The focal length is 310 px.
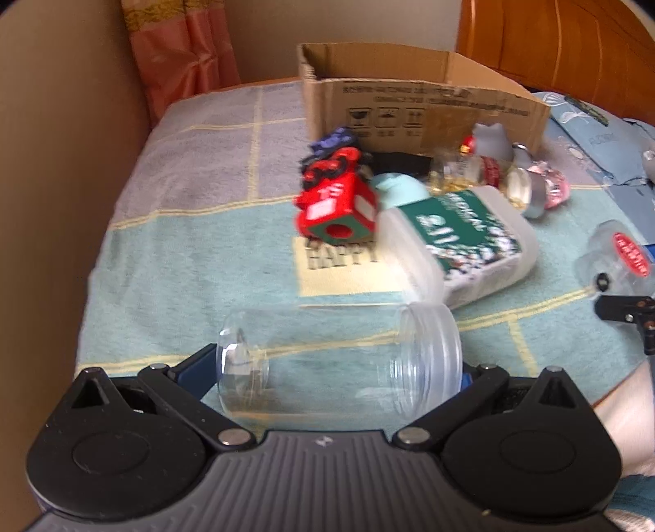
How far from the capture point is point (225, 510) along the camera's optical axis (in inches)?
1.48

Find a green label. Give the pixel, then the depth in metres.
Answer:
(459, 246), 0.144 metres

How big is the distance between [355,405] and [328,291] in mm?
74

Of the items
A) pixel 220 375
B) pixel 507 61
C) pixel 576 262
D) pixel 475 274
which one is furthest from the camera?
pixel 507 61

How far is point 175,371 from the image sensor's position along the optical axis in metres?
0.096

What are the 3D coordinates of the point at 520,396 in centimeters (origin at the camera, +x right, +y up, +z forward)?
(6.5, -4.0, 7.9)

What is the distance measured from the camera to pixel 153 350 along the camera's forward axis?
0.497 ft

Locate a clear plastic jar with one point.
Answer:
(340, 360)

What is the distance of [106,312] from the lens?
0.166m

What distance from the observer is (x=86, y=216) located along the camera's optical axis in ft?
1.362

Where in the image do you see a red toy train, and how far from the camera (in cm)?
(336,209), 16.7 cm

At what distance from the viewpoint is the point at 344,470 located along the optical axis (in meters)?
0.050

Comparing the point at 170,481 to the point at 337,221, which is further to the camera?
the point at 337,221

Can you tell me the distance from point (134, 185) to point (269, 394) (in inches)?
9.58

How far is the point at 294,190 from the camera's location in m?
0.238

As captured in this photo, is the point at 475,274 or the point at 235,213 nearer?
the point at 475,274

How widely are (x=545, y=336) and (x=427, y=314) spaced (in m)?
0.107

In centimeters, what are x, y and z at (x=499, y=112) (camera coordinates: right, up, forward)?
(16.5, 15.4, 22.1)

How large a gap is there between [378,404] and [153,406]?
0.289ft

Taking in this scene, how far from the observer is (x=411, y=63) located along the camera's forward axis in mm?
383
